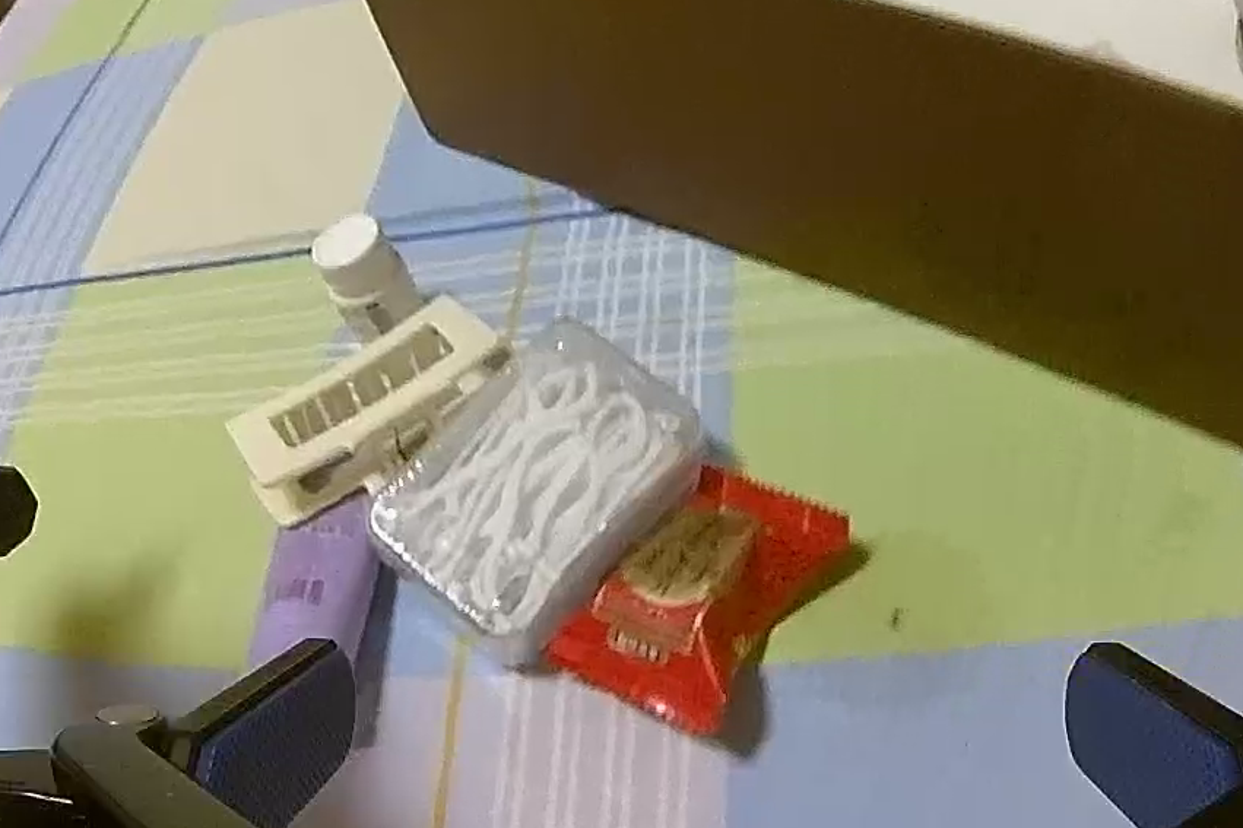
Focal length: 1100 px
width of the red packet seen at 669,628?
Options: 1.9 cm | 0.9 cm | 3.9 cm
3.9 cm
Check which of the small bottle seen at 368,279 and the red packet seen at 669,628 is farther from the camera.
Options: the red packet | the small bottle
the small bottle
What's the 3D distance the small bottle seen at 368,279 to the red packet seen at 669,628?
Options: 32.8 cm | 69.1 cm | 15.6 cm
15.6 cm
